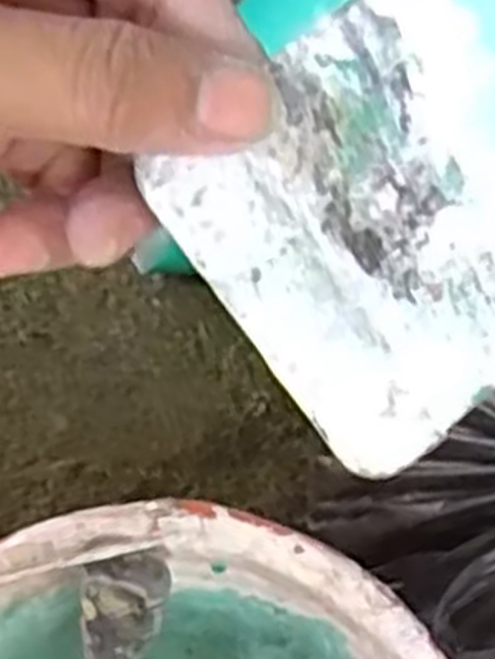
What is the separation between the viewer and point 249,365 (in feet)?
1.81

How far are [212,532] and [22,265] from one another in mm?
177

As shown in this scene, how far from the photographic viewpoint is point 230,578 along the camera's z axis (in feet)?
1.37

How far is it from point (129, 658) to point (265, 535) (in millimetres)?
69

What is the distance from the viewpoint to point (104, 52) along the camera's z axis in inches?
7.71

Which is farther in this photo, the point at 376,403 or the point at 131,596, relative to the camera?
the point at 131,596

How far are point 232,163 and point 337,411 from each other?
0.05 meters

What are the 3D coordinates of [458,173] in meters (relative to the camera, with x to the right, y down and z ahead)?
(0.042, -0.031, 0.219)

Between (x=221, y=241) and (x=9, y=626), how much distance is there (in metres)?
0.26

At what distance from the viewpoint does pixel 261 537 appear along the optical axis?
0.38 metres

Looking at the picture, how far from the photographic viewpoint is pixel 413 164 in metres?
0.22

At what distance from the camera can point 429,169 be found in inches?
8.62

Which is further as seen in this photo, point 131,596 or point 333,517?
point 333,517

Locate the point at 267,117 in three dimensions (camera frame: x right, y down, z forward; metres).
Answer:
(0.004, -0.039, 0.208)

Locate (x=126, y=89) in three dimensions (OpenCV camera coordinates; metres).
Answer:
(-0.020, -0.041, 0.195)

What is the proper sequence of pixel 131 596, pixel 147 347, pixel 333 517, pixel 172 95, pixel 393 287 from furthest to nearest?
pixel 147 347 → pixel 333 517 → pixel 131 596 → pixel 393 287 → pixel 172 95

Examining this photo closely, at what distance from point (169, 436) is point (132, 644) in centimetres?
16.3

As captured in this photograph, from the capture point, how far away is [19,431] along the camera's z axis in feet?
1.83

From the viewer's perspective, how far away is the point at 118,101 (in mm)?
195

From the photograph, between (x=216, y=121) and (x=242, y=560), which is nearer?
(x=216, y=121)

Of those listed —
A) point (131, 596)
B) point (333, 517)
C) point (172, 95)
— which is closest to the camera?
point (172, 95)

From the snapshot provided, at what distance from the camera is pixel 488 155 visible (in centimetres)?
21.9

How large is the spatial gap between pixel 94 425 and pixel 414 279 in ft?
1.18
